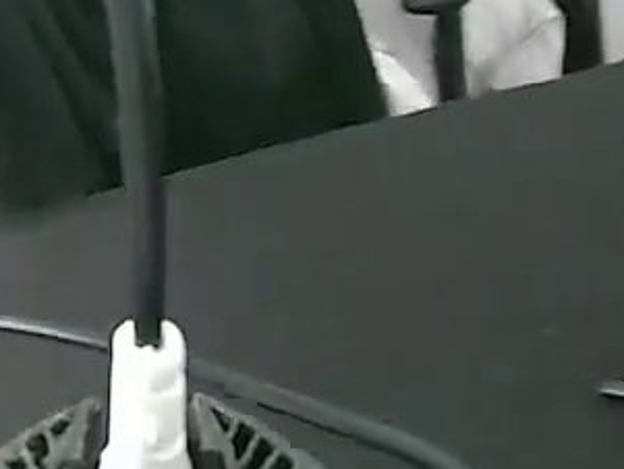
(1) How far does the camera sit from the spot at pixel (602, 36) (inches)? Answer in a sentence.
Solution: The spot at pixel (602, 36) is at a depth of 54.7 in.
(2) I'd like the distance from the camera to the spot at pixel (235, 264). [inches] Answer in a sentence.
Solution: The picture puts the spot at pixel (235, 264) at a depth of 15.8 in.
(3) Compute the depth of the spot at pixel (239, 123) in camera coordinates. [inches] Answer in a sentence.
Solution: The depth at the spot at pixel (239, 123) is 27.7 in.
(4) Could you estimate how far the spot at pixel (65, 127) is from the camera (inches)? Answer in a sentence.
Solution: The distance between the camera and the spot at pixel (65, 127) comes out to 22.9 in.
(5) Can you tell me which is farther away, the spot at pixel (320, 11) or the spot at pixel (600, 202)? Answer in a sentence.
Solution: Given the spot at pixel (320, 11) and the spot at pixel (600, 202), the farther one from the lens is the spot at pixel (320, 11).
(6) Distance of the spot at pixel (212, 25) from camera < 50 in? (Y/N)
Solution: Y
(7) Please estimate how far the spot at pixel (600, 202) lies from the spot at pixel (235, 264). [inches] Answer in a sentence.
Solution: Measured in 3D, the distance from the spot at pixel (600, 202) to the spot at pixel (235, 264) is 5.7 in.
